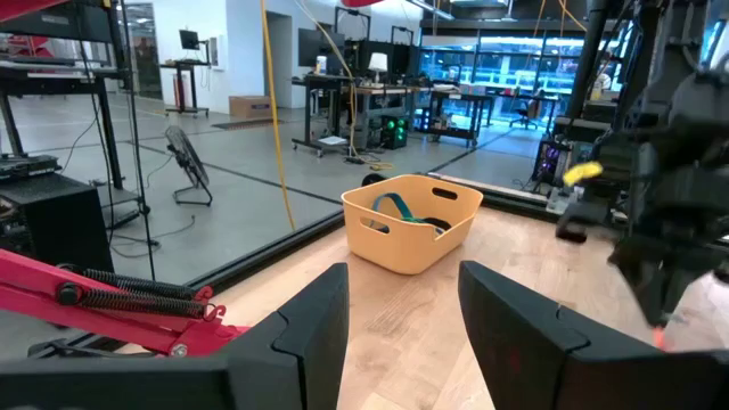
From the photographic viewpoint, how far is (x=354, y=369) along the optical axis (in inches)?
12.26

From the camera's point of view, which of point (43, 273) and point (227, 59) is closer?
point (43, 273)

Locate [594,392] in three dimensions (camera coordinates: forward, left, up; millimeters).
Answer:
(52, -32, -26)

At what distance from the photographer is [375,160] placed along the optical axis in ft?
14.024

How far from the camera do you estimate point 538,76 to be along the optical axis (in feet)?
14.418

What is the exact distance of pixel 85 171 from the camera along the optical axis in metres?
2.876

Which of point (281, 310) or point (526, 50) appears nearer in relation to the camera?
point (281, 310)

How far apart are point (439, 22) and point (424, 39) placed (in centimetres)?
26.7

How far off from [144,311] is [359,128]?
477.5cm

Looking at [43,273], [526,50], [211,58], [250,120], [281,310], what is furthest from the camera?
[250,120]

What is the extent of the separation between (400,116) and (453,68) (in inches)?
36.13

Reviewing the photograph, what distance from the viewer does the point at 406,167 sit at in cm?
393.6

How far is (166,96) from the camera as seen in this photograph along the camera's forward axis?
556.2 cm

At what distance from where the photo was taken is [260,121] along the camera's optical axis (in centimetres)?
622.3

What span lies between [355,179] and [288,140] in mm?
1734

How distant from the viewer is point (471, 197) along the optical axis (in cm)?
56.1

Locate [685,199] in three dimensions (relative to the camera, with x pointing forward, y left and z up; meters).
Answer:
(0.309, -0.269, 0.007)
